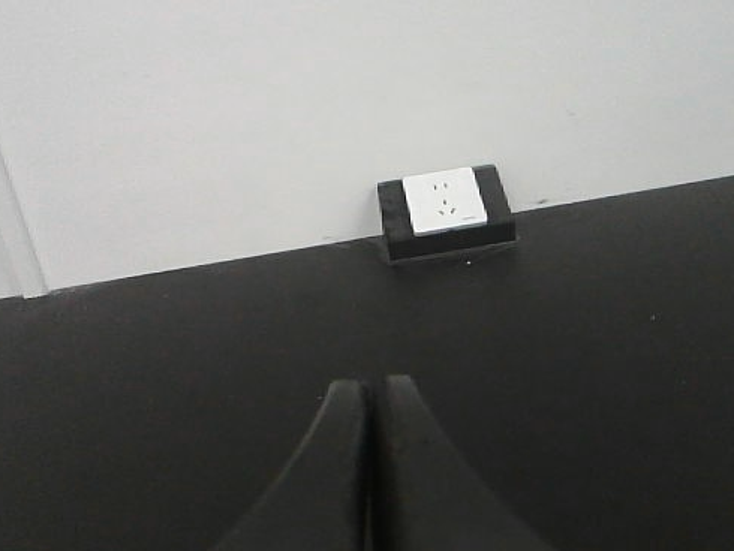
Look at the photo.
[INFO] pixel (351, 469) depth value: 8.8 centimeters
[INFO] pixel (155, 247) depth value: 89.4 centimeters
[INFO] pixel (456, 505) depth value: 8.0 centimeters
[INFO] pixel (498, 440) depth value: 51.2 centimeters
